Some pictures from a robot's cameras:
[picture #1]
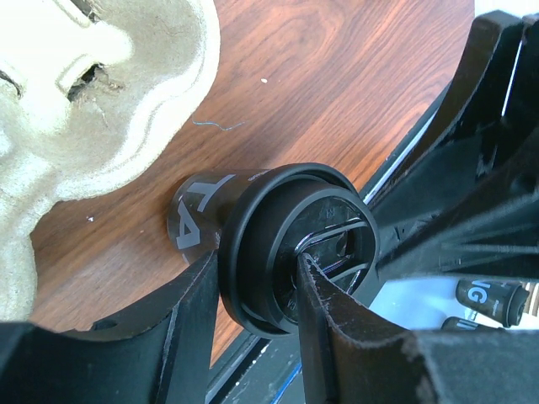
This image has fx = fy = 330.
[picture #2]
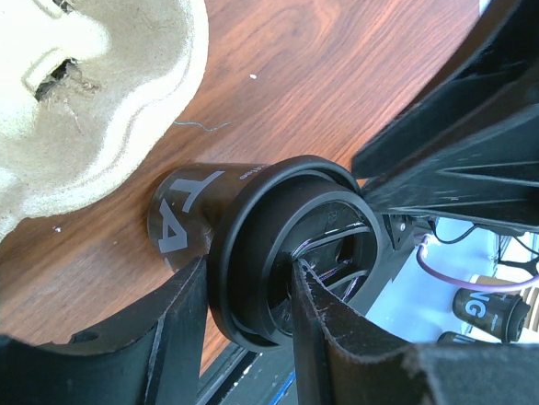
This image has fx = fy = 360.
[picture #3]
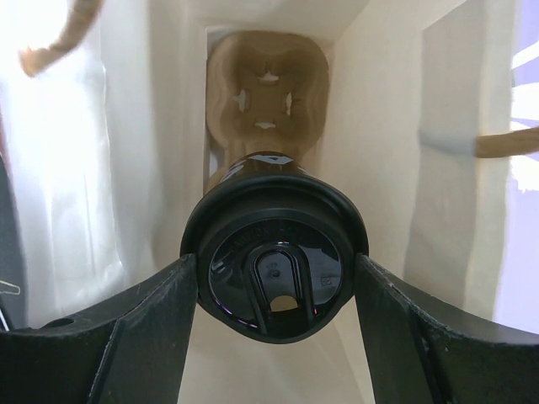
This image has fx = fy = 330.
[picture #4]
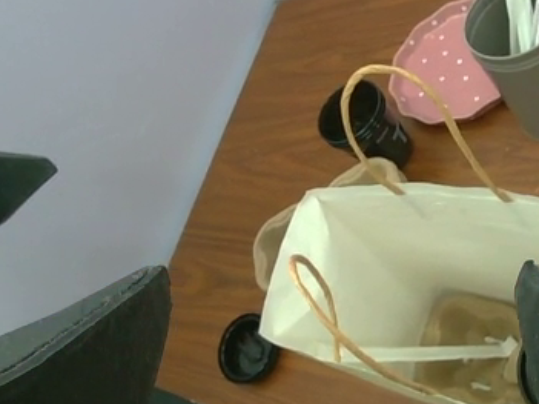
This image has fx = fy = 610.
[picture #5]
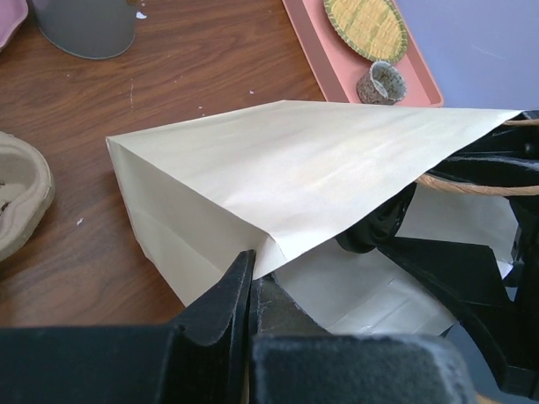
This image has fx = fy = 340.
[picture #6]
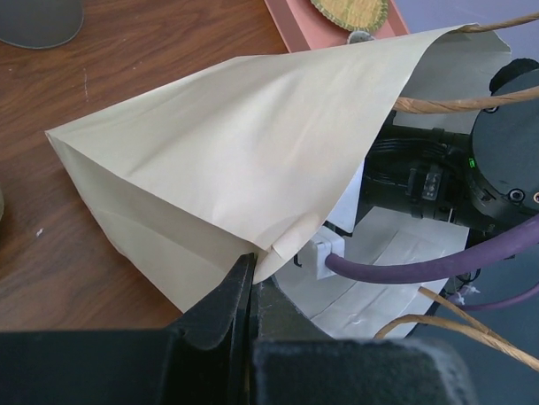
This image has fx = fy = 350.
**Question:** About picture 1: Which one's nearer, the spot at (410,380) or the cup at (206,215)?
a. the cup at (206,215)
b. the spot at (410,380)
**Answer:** b

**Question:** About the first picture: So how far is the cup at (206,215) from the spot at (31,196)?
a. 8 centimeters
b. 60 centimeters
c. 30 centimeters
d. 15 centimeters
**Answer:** a

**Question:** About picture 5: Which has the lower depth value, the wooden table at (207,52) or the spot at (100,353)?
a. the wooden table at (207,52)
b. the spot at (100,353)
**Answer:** b

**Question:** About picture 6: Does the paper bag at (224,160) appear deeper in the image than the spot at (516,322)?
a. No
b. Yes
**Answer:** a

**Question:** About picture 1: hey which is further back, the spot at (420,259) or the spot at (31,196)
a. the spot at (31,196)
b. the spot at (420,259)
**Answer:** b

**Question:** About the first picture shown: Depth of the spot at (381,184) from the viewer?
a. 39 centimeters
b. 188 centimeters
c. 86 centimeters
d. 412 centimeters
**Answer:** a

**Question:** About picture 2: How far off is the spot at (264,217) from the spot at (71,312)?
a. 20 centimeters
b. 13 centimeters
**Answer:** b

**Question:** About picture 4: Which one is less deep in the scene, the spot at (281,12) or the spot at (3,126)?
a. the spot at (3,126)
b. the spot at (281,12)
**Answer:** a

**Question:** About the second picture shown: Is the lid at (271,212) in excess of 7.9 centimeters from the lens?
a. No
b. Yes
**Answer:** b

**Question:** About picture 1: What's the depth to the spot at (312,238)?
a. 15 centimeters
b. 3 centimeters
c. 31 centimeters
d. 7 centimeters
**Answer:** a

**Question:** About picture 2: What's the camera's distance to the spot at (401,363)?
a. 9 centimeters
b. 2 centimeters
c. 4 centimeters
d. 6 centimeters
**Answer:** c

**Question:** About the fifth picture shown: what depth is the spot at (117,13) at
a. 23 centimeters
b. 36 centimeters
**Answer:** b

